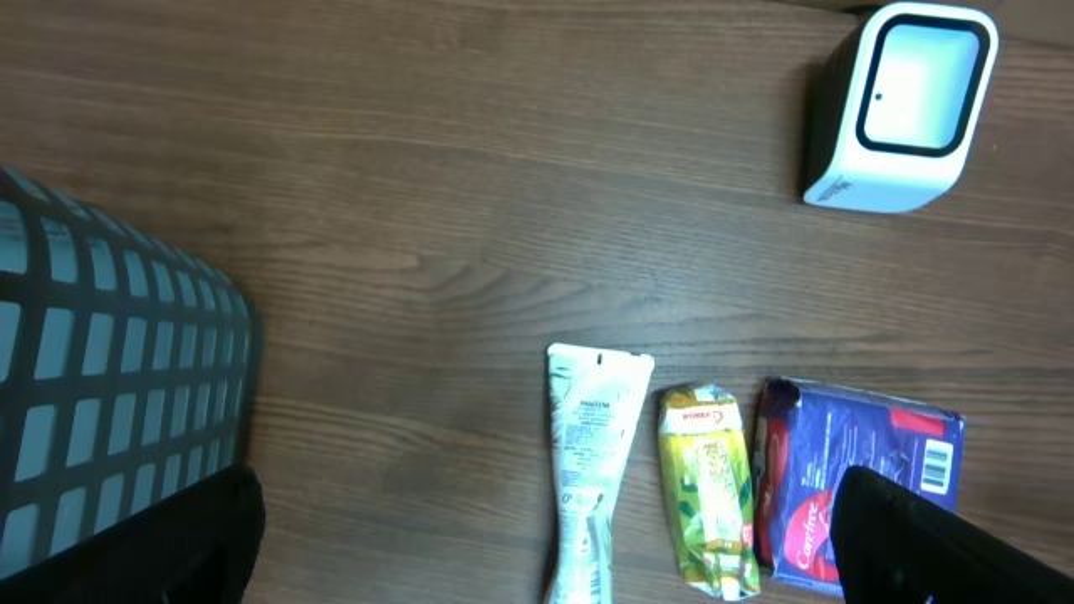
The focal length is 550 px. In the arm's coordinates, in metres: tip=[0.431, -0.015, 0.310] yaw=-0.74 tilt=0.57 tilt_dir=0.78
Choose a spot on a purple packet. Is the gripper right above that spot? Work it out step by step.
Purple packet: pixel (833, 428)
Where the gripper would land: (522, 396)
Offset right in the image ≈ 0.201 m
Offset up in the image ≈ -0.016 m
Image right, in the arm's axes = (cos(yaw), sin(yaw)) = (cos(-0.74), sin(-0.74)) = (0.738, -0.674)
Image up, in the arm's axes = (-sin(yaw), cos(yaw)) = (0.674, 0.738)
Move = offset right * image right + offset up * image up = 0.201 * (0.738, -0.674) + (-0.016) * (0.674, 0.738) = (0.138, -0.147) m
Goal = tip + move = (0.431, -0.015) + (0.138, -0.147) = (0.569, -0.162) m
Length of the move = sqrt(0.138^2 + (-0.147)^2) = 0.202 m
Lined up (within 0.02 m)? 0.202 >= 0.02, so no
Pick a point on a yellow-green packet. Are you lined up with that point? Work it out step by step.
Yellow-green packet: pixel (702, 443)
Where the gripper would land: (522, 396)
Offset right in the image ≈ 0.120 m
Offset up in the image ≈ -0.027 m
Image right, in the arm's axes = (cos(yaw), sin(yaw)) = (cos(-0.74), sin(-0.74)) = (0.738, -0.674)
Image up, in the arm's axes = (-sin(yaw), cos(yaw)) = (0.674, 0.738)
Move = offset right * image right + offset up * image up = 0.120 * (0.738, -0.674) + (-0.027) * (0.674, 0.738) = (0.070, -0.101) m
Goal = tip + move = (0.431, -0.015) + (0.070, -0.101) = (0.501, -0.116) m
Length of the move = sqrt(0.070^2 + (-0.101)^2) = 0.123 m
Lined up (within 0.02 m)? 0.123 >= 0.02, so no
